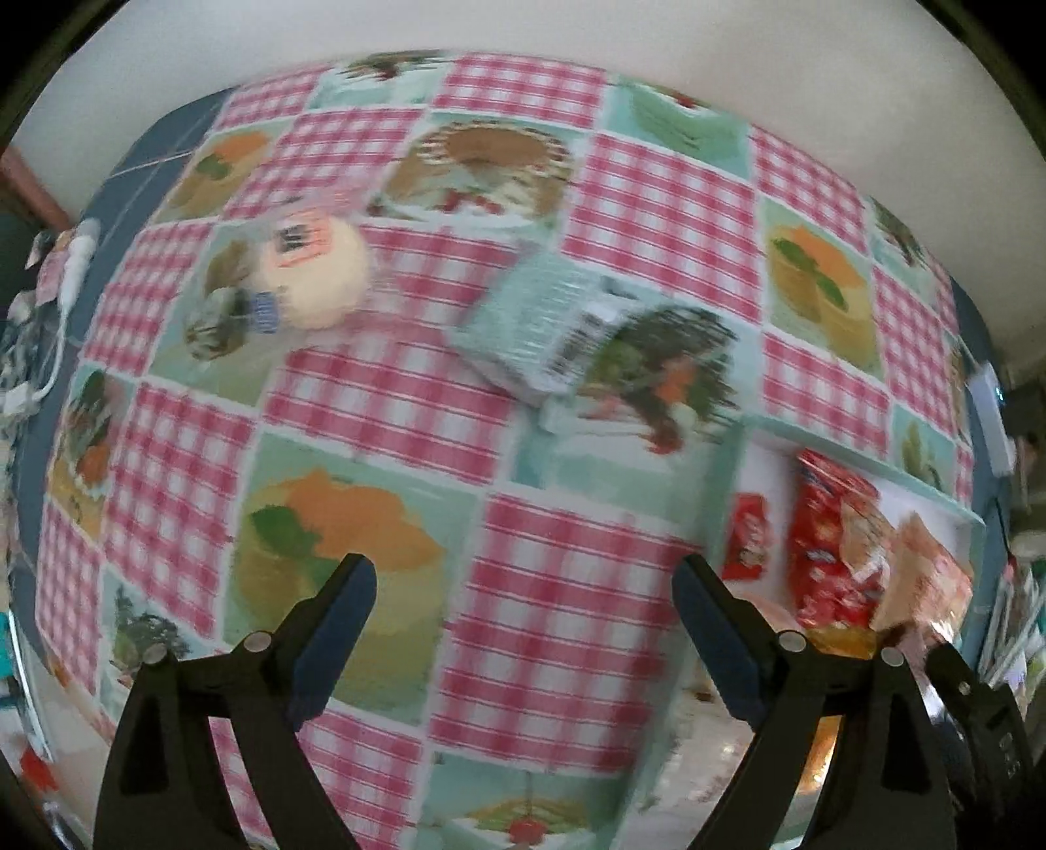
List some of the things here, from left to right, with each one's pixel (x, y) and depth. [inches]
1. clear plastic package: [303, 273]; 5.7 in
2. plastic wrapped bun: [316, 278]; 5.8 in
3. clear plastic package: [535, 334]; 6.2 in
4. red snack packet: [749, 542]; 6.1 in
5. red snack packet: [839, 544]; 5.5 in

